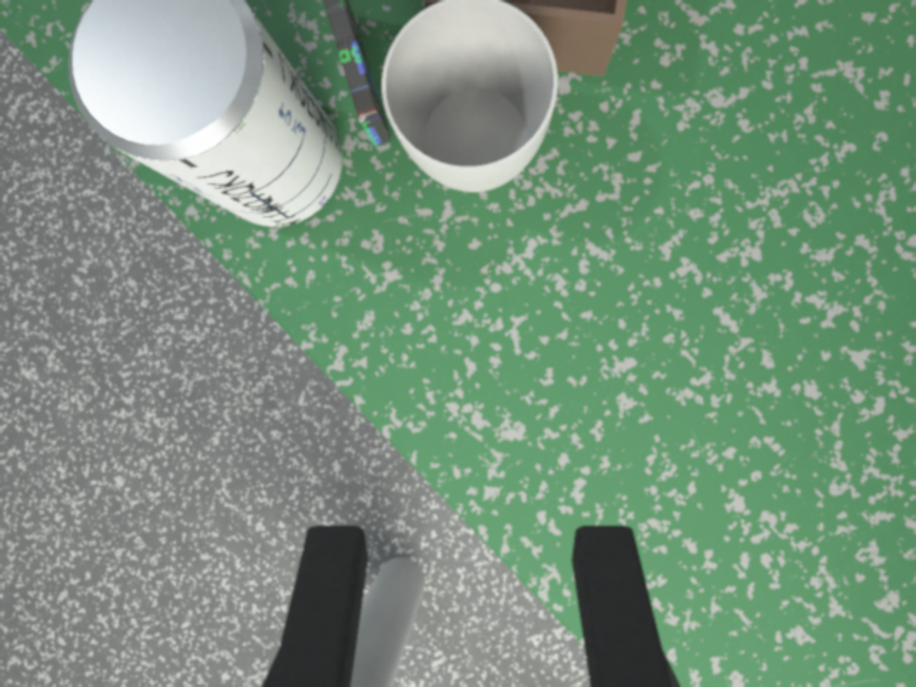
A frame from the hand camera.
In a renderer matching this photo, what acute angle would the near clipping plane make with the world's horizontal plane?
4 degrees

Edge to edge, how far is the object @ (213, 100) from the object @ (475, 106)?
32 mm

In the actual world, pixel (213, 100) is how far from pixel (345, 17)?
108 mm

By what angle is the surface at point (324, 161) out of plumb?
0 degrees

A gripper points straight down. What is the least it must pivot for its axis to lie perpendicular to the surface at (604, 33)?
90 degrees

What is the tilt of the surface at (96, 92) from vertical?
90 degrees

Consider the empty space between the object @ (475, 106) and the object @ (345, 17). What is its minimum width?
8 mm

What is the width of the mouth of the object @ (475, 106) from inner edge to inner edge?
66 mm

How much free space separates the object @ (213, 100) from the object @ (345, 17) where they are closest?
15 mm

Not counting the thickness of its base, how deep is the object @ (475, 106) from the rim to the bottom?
67 mm

